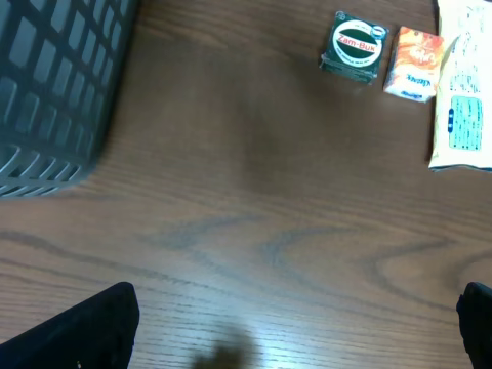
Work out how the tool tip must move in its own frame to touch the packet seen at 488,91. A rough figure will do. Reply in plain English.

212 mm to the right, 5 mm up and 301 mm forward to reach the packet seen at 488,91.

